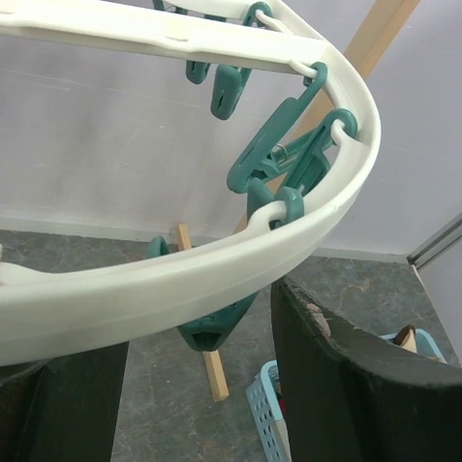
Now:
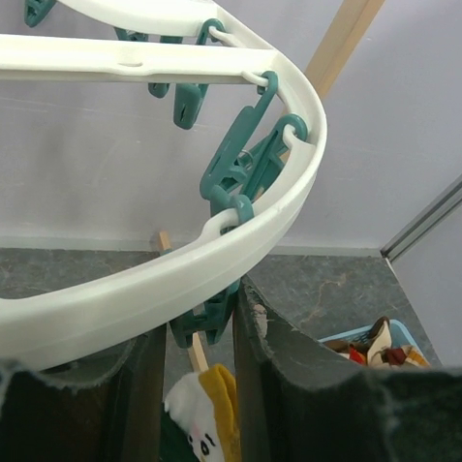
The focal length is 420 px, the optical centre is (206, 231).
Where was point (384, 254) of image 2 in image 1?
[410, 261]
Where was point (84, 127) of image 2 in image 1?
[108, 109]
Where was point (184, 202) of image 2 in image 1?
[205, 194]
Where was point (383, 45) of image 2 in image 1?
[425, 35]
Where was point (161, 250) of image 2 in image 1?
[180, 243]
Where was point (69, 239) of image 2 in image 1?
[87, 226]
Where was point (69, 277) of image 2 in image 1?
[84, 264]
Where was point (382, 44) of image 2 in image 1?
[424, 33]
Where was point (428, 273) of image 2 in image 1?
[457, 283]
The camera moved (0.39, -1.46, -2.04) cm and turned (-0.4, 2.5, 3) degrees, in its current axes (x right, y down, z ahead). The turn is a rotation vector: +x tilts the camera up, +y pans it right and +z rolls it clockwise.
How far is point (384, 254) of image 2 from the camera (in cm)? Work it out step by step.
Same point in image 1: (410, 261)
Lens distortion: small
With the camera's turn undone = (410, 261) rotated by (0.4, -2.5, -3) degrees = (389, 247)
Disparity in y = 247 − 254 = -7 px, too small to triangulate
Depth by eye ≈ 89.3 cm
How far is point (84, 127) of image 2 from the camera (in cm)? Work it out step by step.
Same point in image 1: (108, 109)
Lens distortion: small
With the camera's turn undone = (108, 109) rotated by (0.4, -2.5, -3) degrees = (82, 110)
Disparity in y = 110 − 127 = -17 px
Pixels from centre = 110 − 231 = -121 px
Depth = (focal length × move down − pixels from centre × move ahead) / disparity = (420 × (-1.46) − (-121) × (-2.04)) / (-17) = (-613.2 − 246.84) / (-17) = -860.04 / (-17) = 50.6 cm
